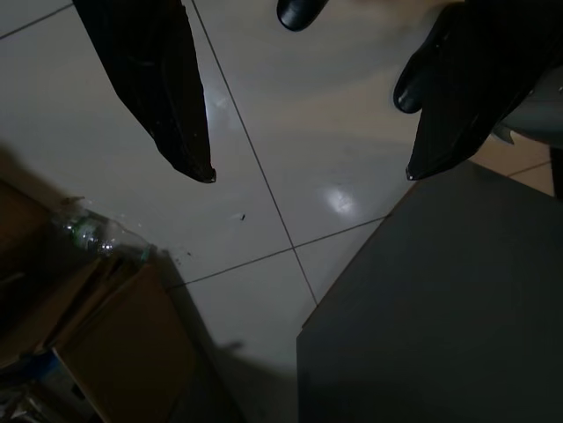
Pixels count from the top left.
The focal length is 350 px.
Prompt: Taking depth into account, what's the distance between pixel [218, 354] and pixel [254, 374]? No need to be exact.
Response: 11 cm

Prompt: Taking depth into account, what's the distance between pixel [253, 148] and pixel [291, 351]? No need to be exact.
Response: 53 cm

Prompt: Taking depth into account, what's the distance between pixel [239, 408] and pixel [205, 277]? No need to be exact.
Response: 40 cm

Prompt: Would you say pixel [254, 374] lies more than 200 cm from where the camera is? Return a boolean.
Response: False

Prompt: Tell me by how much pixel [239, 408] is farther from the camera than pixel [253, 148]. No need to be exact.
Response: 25 cm

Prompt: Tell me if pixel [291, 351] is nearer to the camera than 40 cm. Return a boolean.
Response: False

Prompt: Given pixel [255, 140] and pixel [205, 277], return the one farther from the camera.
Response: Pixel [205, 277]

